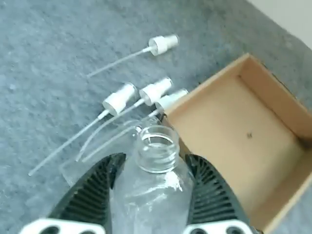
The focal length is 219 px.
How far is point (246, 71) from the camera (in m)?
0.306
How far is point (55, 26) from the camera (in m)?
0.298
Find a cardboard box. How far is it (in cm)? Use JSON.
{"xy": [243, 132], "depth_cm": 28.7}
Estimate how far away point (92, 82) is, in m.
0.276
